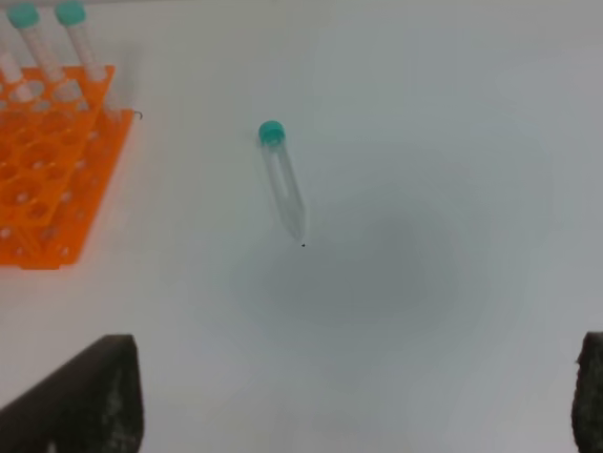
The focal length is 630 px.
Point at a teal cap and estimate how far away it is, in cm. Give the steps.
Pixel: (70, 13)
Opposite edges: (57, 17), (83, 8)
Size in pixels = √((83 − 57)² + (17 − 8)²) = 28 px
Actual size ≈ 2.0 cm
Distance from the camera = focal length × actual size ÷ size in pixels = 630 × 2.0 ÷ 28 = 45.0 cm
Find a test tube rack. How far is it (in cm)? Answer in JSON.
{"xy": [59, 147], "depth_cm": 47.5}
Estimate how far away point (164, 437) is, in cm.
38.2
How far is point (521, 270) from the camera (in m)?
0.440
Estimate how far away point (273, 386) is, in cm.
39.8
